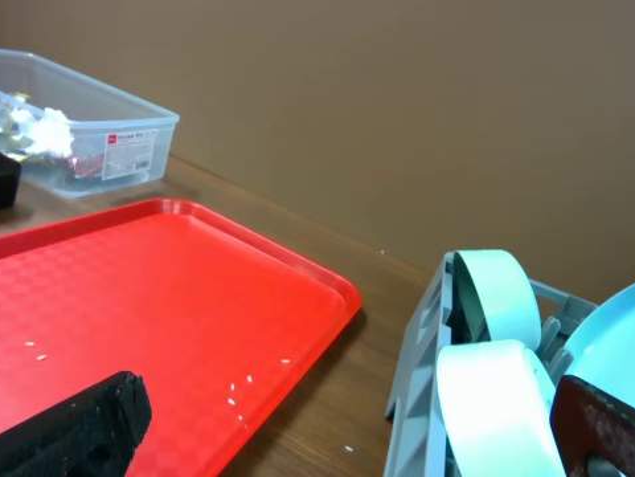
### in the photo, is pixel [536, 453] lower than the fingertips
yep

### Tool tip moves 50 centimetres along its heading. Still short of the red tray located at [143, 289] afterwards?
nope

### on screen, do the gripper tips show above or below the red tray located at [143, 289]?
below

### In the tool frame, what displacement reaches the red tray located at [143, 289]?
193 millimetres to the left; 140 millimetres down; 272 millimetres forward

